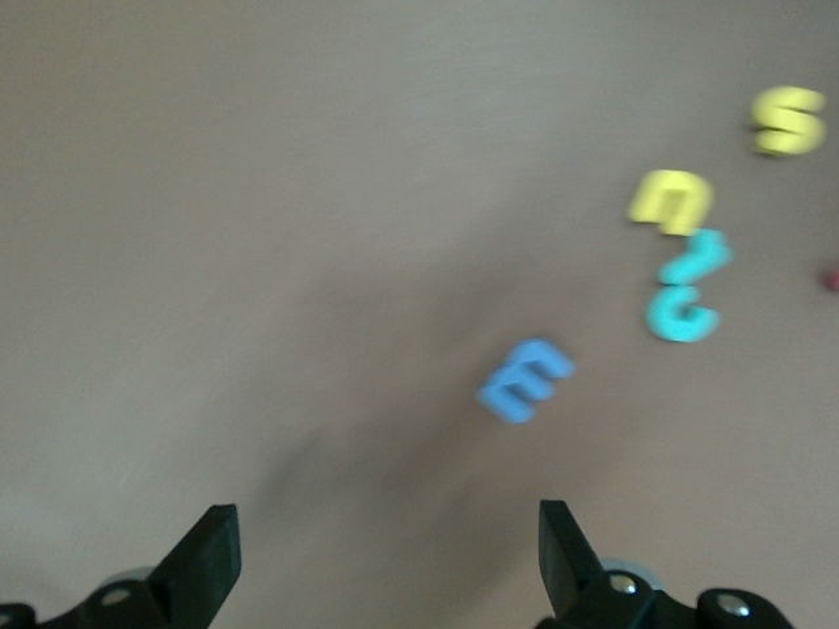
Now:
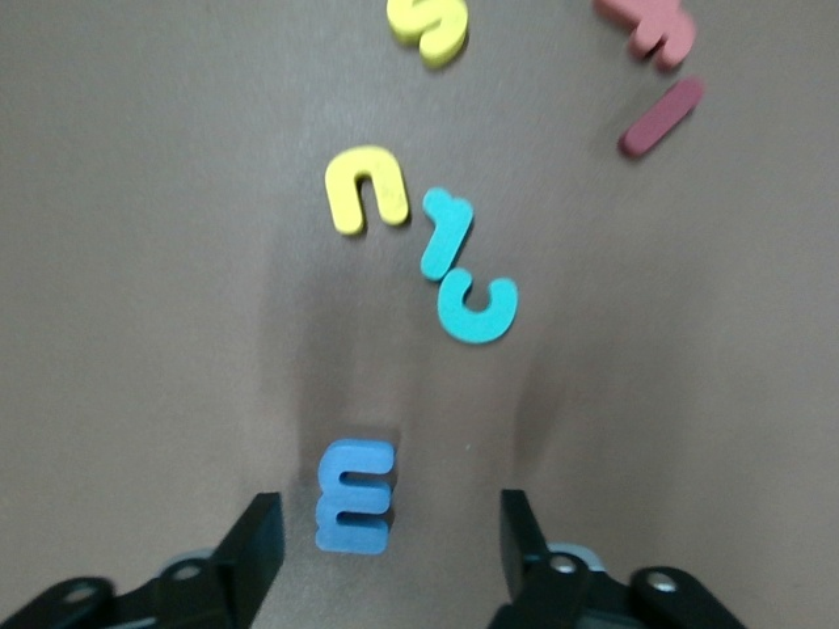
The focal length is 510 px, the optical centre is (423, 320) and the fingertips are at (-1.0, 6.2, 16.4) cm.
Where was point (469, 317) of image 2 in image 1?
[666, 317]
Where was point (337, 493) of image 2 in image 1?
[516, 370]
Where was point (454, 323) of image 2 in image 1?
[652, 314]
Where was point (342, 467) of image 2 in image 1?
[533, 357]
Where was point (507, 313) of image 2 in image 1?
[696, 332]
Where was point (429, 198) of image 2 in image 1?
[702, 233]
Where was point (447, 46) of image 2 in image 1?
[786, 149]
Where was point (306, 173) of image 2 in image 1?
[637, 164]
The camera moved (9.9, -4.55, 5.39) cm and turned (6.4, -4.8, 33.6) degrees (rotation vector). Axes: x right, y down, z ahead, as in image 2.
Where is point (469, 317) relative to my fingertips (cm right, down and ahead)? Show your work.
Match in image 1: (666, 317)
Lens distortion: small
Corrected for the turn = (666, 317) rotated by (-6.4, 4.8, -33.6) degrees = (688, 221)
Parallax in x = 688 - 469 = 219 px
Pixels from centre = 688 - 423 = 265 px
Depth = (focal length * move right - pixels from centre * move ahead) / parallax = (510 * 9.9 - 265 * 5.39) / 219 = (5049 - 1428.35) / 219 = 3620.65 / 219 = 16.5 cm
Right of the camera = (x - centre x) * depth / focal length = (469 - 423) * 16.5 / 510 = 1.5 cm
Down from the camera = (y - centre y) * depth / focal length = (317 - 320) * 16.5 / 510 = -0.1 cm
From the fingertips = (right, down, depth) - fingertips = (1.5, -0.1, 16.5) - (-1.0, 6.2, 16.4) = (2.5, -6.3, 0.1) cm
Between the fingers? no
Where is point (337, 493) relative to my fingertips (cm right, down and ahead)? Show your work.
Match in image 1: (516, 370)
Lens distortion: small
Corrected for the turn = (516, 370) rotated by (-6.4, 4.8, -33.6) degrees = (589, 352)
Parallax in x = 589 - 337 = 252 px
Pixels from centre = 589 - 423 = 166 px
Depth = (focal length * move right - pixels from centre * move ahead) / parallax = (510 * 9.9 - 166 * 5.39) / 252 = (5049 - 894.74) / 252 = 4154.26 / 252 = 16.5 cm
Right of the camera = (x - centre x) * depth / focal length = (337 - 423) * 16.5 / 510 = -2.8 cm
Down from the camera = (y - centre y) * depth / focal length = (493 - 320) * 16.5 / 510 = 5.6 cm
From the fingertips = (right, down, depth) - fingertips = (-2.8, 5.6, 16.5) - (-1.0, 6.2, 16.4) = (-1.8, -0.6, 0.1) cm
Between the fingers? yes
